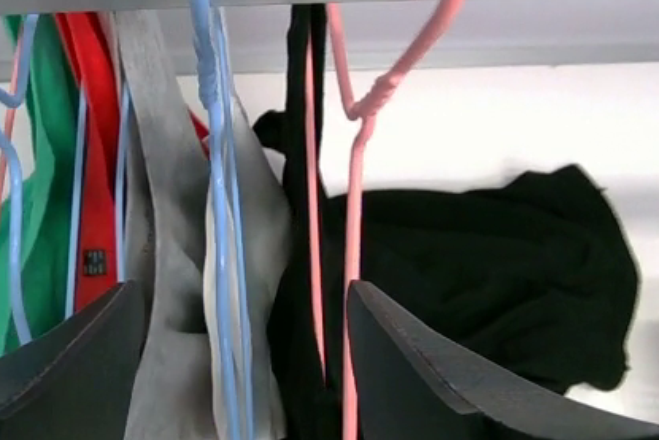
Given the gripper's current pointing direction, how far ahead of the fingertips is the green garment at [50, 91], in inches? 7.5 in
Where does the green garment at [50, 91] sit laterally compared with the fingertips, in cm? 10.8 cm left
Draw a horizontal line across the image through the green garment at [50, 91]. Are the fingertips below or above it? below
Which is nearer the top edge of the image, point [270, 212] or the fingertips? point [270, 212]
